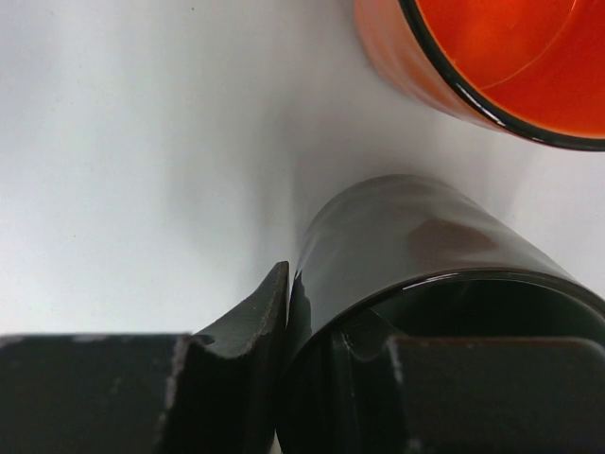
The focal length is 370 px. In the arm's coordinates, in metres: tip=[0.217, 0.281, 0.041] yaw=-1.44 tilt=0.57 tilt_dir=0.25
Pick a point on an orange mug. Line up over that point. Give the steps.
Orange mug: pixel (515, 66)
Going straight down, the gripper lands at: (307, 251)
Error right in the image: about 0.077 m
Error up in the image: about 0.077 m
Image right, in the arm's axes = (cos(yaw), sin(yaw)) = (cos(-1.44), sin(-1.44)) = (0.130, -0.991)
Image up, in the arm's axes = (-sin(yaw), cos(yaw)) = (0.991, 0.130)
Move = error right * image right + error up * image up = 0.077 * (0.130, -0.991) + 0.077 * (0.991, 0.130) = (0.086, -0.066) m
Goal = tip + move = (0.217, 0.281) + (0.086, -0.066) = (0.303, 0.215) m
Distance to move = sqrt(0.086^2 + (-0.066)^2) = 0.108 m
Lined up before the move (within 0.02 m)? 0.108 >= 0.02, so no
